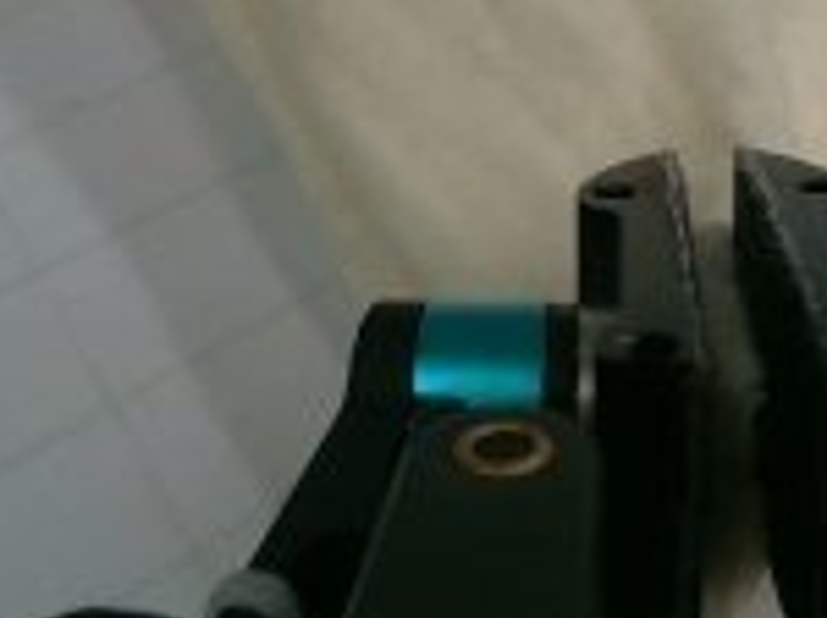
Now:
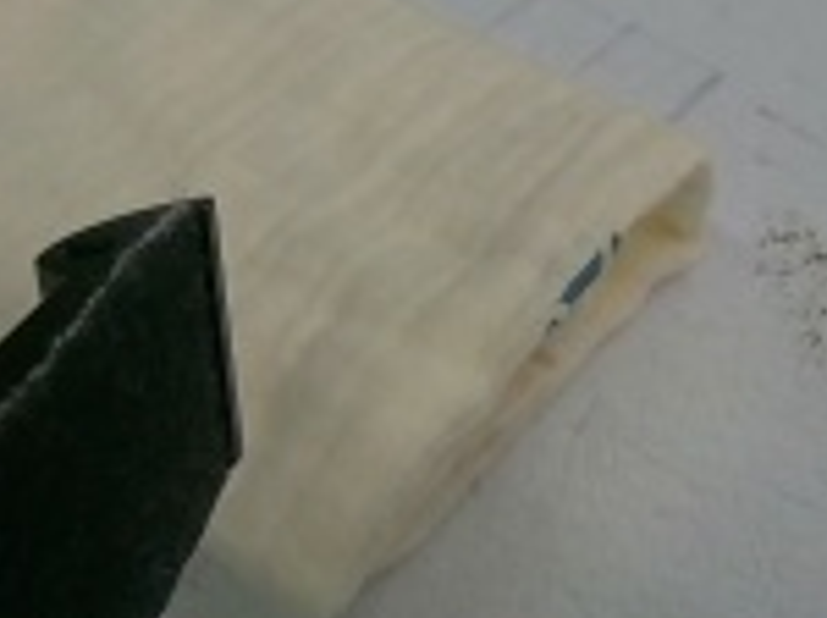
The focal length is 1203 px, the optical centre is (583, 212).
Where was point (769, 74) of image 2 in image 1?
out of view
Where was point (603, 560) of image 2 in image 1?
out of view
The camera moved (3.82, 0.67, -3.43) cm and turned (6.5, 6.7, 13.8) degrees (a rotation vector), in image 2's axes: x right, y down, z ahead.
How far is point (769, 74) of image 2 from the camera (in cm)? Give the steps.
In image 1: out of view, so can't triangulate
Estimated depth ≈ 21.2 cm
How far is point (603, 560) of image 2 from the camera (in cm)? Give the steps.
In image 1: out of view, so can't triangulate
Estimated depth ≈ 15.2 cm
